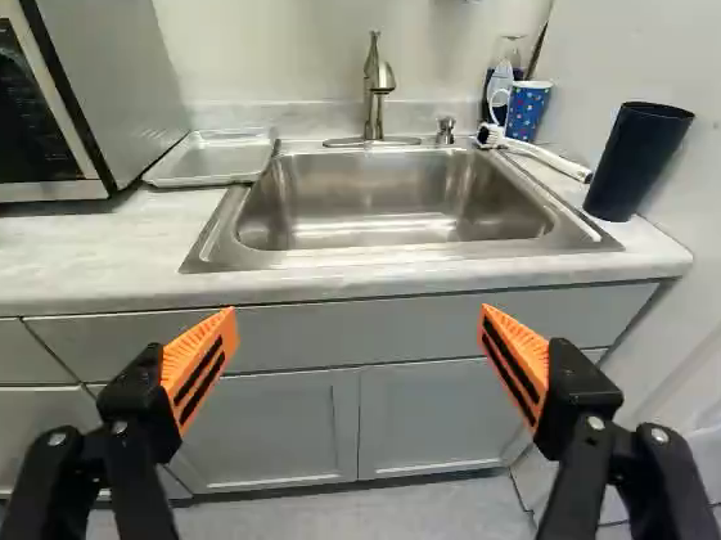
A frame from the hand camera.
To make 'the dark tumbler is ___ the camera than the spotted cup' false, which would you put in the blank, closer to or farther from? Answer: farther from
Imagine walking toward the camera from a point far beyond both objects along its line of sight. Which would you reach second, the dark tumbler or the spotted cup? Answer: the dark tumbler
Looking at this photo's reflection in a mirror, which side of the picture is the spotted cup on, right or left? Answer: left
